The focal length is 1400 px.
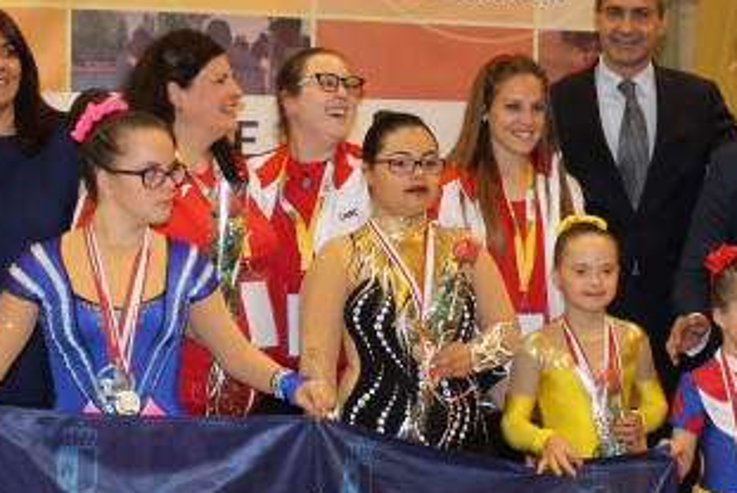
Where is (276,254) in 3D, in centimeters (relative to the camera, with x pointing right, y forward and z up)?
(-24, 366, -2)

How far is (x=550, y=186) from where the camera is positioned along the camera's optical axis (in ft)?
12.5

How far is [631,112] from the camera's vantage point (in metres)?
4.15

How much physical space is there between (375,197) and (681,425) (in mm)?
960

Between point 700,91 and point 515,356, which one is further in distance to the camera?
point 700,91

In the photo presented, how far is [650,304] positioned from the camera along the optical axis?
4.11m

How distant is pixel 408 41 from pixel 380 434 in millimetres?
3147

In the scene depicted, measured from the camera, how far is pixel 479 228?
374 centimetres

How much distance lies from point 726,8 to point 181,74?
3.86 meters

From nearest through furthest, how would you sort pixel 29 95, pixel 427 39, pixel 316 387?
pixel 316 387, pixel 29 95, pixel 427 39

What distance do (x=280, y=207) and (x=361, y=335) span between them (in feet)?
1.60

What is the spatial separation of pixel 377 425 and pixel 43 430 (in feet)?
2.64

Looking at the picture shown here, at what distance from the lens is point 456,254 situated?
3446 millimetres

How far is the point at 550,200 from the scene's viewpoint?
3.79 meters

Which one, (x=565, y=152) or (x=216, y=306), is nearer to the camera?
(x=216, y=306)

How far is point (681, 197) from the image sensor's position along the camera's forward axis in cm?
417

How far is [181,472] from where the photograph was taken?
299 centimetres

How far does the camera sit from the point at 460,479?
10.1ft

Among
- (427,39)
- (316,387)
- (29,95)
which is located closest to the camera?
(316,387)

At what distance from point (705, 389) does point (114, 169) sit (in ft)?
5.10

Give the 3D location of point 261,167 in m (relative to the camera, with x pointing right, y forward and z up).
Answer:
(-0.28, 3.78, 0.21)

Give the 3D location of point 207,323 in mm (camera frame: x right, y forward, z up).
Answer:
(-364, 3208, -174)
